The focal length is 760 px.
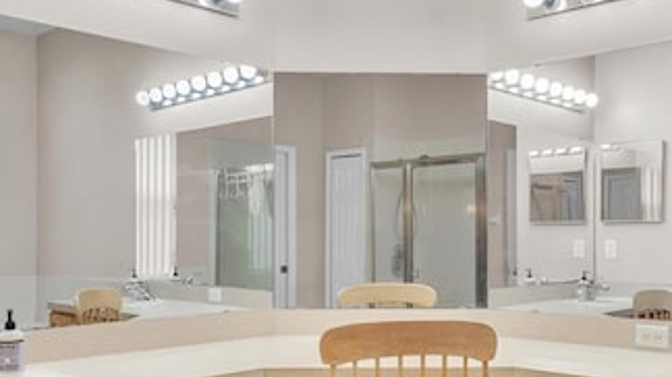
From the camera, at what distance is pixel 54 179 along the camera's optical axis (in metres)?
2.33

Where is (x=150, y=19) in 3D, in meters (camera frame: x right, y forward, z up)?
(-0.61, 2.62, 0.55)

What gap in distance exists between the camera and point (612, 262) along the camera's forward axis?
2.47 m

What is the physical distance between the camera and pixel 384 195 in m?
2.80

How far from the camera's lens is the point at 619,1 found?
2565 mm

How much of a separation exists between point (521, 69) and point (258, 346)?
4.45 ft

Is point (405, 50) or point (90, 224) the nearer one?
point (90, 224)

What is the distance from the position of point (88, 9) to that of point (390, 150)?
1.10 meters

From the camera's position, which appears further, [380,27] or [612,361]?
[380,27]

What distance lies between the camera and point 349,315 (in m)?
2.76

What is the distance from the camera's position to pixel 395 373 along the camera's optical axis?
2106 millimetres

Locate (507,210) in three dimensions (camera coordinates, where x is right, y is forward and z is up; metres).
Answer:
(0.62, 2.74, -0.08)

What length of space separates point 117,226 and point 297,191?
67 centimetres

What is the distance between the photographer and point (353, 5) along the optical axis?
2891mm

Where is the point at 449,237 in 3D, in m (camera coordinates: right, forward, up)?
(0.42, 2.77, -0.18)

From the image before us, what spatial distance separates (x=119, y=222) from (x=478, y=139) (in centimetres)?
128

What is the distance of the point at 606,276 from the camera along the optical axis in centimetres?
249

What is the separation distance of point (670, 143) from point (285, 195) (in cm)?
134

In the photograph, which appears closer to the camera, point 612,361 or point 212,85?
point 612,361

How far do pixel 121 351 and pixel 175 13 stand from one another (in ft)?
3.75

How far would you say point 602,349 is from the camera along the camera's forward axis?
2407mm
